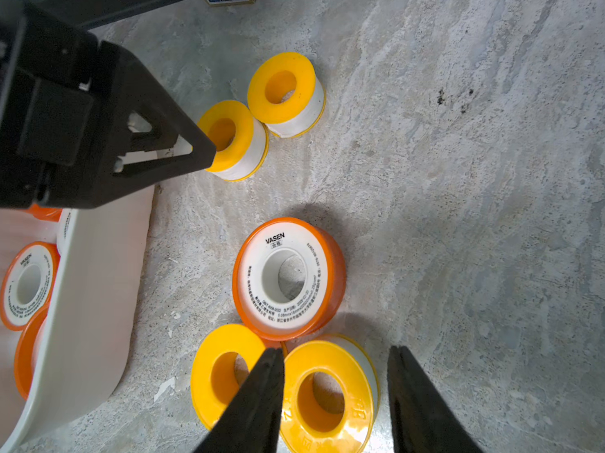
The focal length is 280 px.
- the white storage box near (112, 261) separation from fingertips (centimeters): 19.5
- fingertip-to-orange spool near (287, 247) lateral offset (centimeters; count right as positive): -2.8
- forward reach from the fingertips to the orange spool near (287, 247) (centimeters): 8.2
